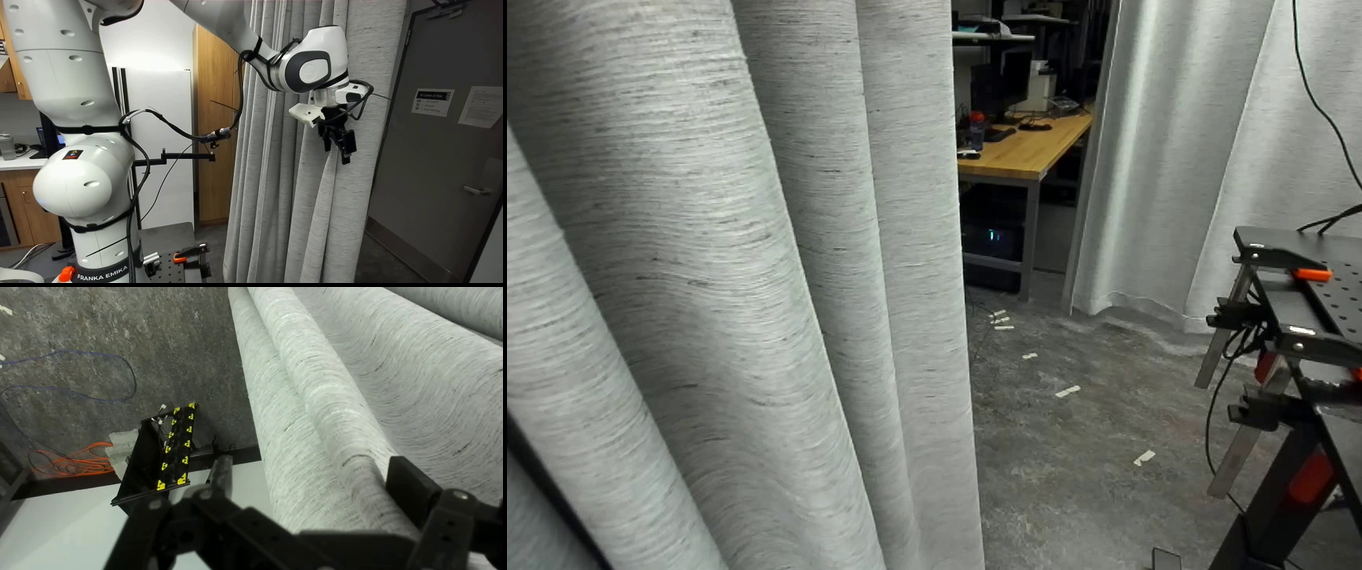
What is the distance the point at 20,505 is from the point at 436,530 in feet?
7.938

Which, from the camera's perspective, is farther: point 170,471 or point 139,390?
point 139,390

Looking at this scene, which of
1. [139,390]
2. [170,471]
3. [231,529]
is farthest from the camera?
[139,390]

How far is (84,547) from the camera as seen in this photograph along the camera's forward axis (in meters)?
1.557

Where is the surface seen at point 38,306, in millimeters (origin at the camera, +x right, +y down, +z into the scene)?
(-1007, -576, 1360)

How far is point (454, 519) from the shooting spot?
0.093m

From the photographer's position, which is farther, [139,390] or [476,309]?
[139,390]

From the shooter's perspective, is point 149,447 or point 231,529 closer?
point 231,529

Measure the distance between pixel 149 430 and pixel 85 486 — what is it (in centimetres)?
66.3

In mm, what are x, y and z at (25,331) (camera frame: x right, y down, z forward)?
(-1113, -482, 1420)

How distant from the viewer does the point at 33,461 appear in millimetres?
1903

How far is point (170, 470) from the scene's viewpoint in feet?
4.383

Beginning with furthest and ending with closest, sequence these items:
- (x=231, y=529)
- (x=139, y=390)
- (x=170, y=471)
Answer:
(x=139, y=390), (x=170, y=471), (x=231, y=529)

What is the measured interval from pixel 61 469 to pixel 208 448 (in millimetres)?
1018

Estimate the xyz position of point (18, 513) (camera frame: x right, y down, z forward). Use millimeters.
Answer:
(-1476, 536, 1820)

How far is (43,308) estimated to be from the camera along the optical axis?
136.4cm

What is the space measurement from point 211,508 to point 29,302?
1.723m

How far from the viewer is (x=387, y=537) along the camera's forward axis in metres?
0.094

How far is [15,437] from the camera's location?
69.86 inches

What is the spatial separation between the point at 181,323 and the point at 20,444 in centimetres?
131.9

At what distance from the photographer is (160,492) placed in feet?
4.258

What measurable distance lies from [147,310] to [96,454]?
1.027 metres

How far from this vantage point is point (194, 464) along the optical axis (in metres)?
1.942
